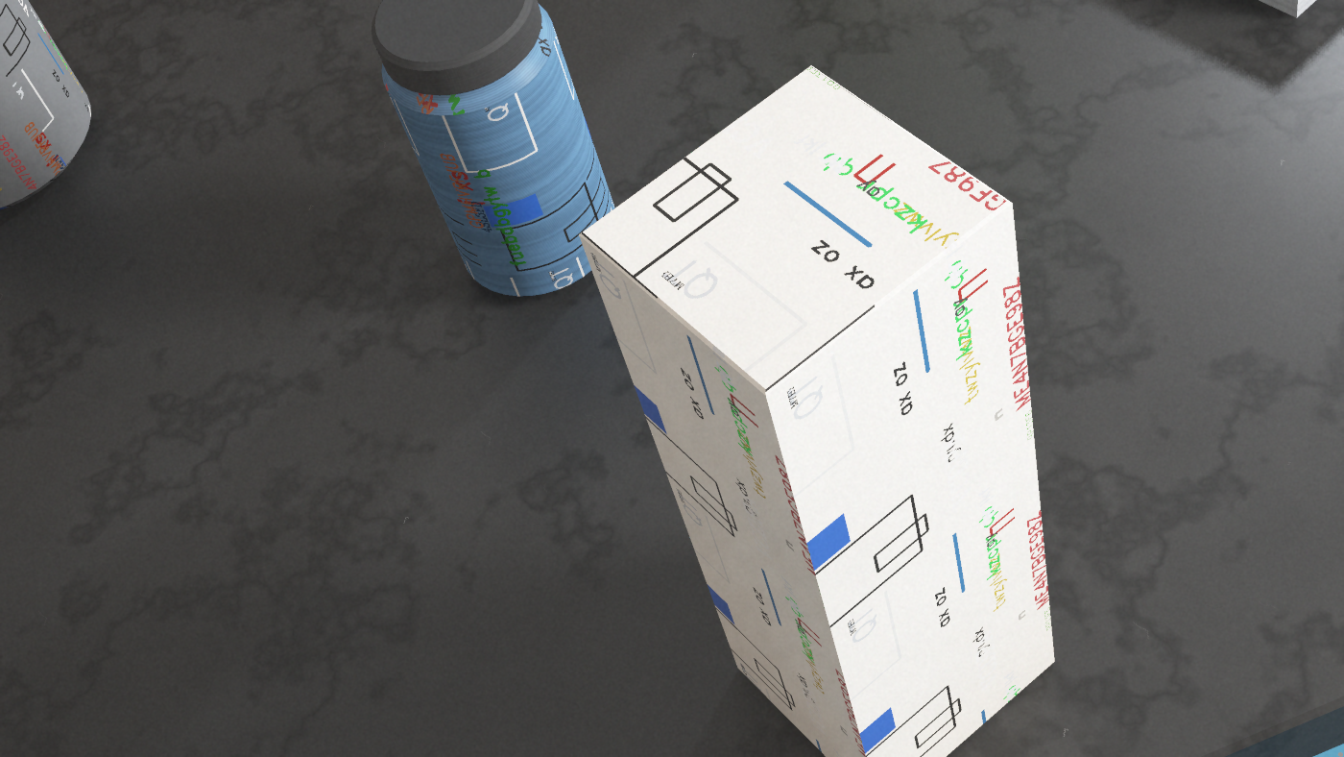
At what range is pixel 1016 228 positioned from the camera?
2.201ft

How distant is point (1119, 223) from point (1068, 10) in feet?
0.38

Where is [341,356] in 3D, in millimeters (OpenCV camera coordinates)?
(-125, -8, 700)

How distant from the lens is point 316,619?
2.067 ft

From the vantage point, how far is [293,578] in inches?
25.28

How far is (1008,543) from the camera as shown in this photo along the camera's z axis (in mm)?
497

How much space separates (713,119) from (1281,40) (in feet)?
0.71

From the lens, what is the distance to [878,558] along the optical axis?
456mm

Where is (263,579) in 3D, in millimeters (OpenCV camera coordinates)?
(-142, 70, 645)

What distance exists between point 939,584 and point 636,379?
0.10 metres

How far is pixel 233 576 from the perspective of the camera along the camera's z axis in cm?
64.8

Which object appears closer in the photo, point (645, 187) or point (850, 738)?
point (645, 187)

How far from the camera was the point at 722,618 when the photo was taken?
1.827ft

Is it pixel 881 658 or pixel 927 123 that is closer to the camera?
pixel 881 658

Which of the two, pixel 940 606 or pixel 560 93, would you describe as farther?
pixel 560 93

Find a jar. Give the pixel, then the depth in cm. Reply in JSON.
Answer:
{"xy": [495, 135], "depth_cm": 62.7}

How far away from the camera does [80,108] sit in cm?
79.8

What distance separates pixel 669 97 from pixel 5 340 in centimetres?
28.3
